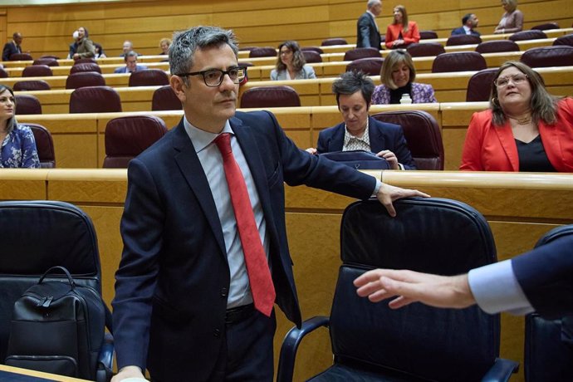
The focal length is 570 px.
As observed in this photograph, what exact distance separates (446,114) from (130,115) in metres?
1.37

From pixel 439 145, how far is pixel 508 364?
1247 millimetres

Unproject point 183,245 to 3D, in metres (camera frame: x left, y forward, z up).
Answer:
(0.17, 0.98, -0.09)

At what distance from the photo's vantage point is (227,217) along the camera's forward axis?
1025 millimetres

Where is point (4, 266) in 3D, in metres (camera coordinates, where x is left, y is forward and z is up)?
(0.64, 1.31, -0.17)

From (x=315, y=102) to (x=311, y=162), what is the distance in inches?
99.4

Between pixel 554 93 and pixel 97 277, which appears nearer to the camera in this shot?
pixel 97 277

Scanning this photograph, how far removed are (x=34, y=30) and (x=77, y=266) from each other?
9.14m

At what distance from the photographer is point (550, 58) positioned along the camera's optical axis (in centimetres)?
343

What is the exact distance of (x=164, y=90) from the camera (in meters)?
3.44

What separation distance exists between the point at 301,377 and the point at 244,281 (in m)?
0.52

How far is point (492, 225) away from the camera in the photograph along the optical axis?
1232 mm

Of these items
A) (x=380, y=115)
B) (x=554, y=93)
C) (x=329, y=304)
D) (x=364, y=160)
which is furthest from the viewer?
(x=554, y=93)

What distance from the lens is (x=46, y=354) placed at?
3.76ft

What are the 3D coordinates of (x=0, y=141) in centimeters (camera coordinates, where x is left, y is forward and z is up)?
(123, 248, 21)

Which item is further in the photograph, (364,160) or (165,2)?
(165,2)

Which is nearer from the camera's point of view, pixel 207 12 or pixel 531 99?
pixel 531 99

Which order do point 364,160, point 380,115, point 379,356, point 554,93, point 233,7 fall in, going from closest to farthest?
point 379,356 < point 364,160 < point 380,115 < point 554,93 < point 233,7

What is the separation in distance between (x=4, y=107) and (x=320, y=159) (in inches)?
73.4

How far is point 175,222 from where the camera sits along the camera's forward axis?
97 cm

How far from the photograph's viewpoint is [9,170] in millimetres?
1729

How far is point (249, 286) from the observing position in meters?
1.03

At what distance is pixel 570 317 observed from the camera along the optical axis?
2.89ft
